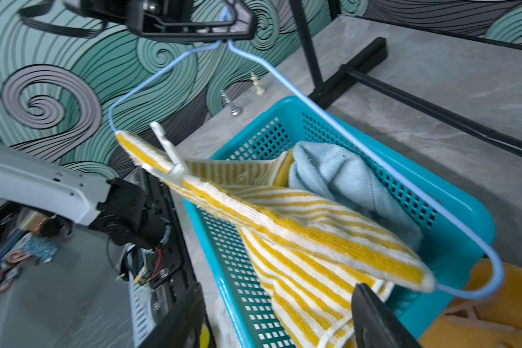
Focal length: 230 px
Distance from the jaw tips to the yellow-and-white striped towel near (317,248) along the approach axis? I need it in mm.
about 61 mm

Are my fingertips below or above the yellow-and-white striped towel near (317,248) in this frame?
below

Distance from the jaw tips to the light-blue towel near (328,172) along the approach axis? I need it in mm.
about 216 mm

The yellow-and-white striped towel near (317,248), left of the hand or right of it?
right

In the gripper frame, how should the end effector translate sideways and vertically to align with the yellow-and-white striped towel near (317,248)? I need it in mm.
right by 30 mm / down by 35 mm

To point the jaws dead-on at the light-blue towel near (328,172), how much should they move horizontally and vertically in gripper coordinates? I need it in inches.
right by 2.8 in / down by 2.4 in

